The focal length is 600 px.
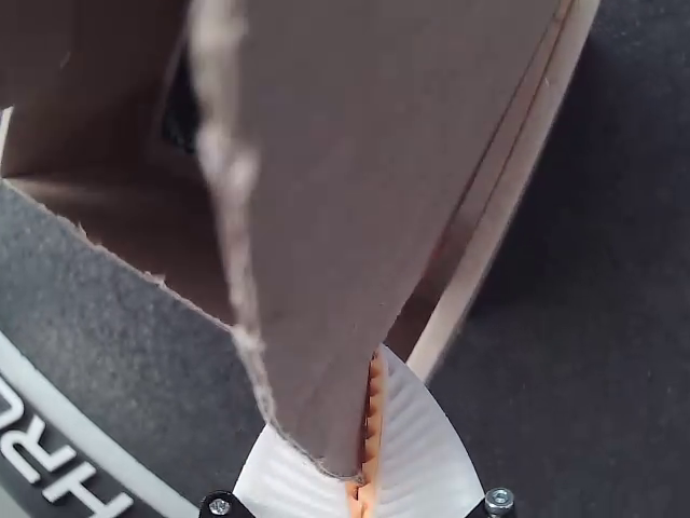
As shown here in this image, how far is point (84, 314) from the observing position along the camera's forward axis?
11.74 inches

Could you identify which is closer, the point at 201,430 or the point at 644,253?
the point at 644,253

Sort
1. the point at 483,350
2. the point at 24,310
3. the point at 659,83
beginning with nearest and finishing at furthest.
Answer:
1. the point at 659,83
2. the point at 483,350
3. the point at 24,310

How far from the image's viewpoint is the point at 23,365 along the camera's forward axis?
340 mm

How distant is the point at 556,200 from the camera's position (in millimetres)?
205

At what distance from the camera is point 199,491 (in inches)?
11.68

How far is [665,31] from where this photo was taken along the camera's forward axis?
0.175 meters

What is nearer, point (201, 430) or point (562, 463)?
point (562, 463)

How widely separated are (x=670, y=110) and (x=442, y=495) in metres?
0.162

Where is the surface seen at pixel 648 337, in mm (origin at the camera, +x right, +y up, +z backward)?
(113, -25, -201)

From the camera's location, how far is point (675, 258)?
0.192 m

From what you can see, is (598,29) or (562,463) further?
(562,463)

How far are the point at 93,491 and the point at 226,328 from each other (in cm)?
17.0

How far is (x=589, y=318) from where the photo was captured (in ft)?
0.684

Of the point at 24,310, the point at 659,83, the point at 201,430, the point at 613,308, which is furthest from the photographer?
the point at 24,310

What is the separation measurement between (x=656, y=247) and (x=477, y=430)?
0.104m

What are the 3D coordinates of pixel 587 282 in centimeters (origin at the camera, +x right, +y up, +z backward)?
(8.7, -0.4, -20.6)

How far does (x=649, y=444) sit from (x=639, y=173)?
0.111 metres

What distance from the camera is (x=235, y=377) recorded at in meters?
0.269

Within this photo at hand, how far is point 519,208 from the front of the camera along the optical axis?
0.210 meters

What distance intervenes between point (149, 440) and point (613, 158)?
271 mm

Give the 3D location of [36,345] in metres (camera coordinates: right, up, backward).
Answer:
(-0.201, -0.047, -0.323)

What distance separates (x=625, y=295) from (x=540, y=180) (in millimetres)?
54
